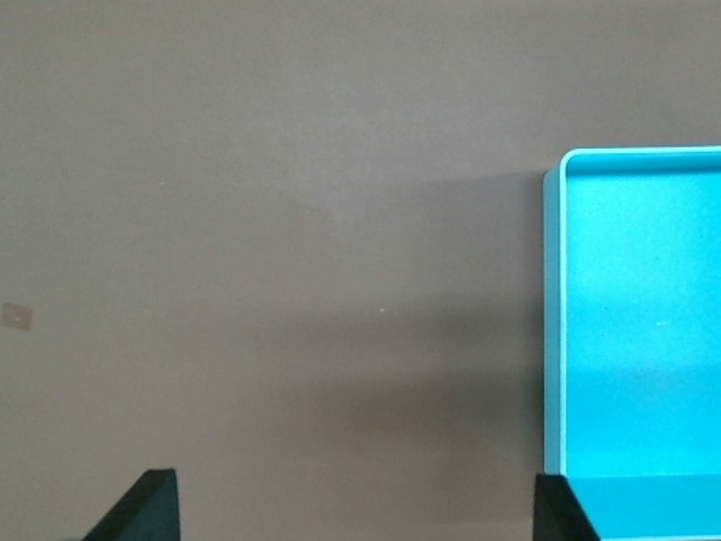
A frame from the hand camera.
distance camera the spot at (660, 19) 528 mm.
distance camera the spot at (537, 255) 559 mm.
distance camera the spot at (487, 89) 547 mm.
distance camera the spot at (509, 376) 573 mm.
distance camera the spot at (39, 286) 602 mm.
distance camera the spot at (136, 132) 578 mm.
